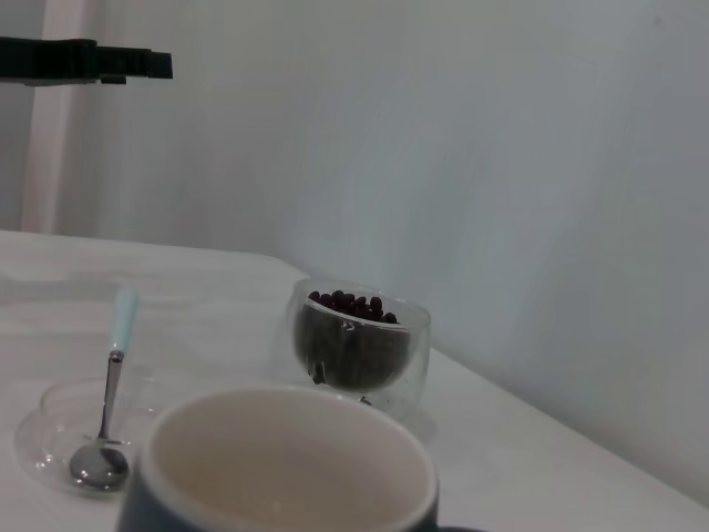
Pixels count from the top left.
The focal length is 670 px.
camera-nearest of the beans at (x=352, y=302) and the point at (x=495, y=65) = The beans at (x=352, y=302).
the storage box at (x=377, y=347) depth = Not in this picture.
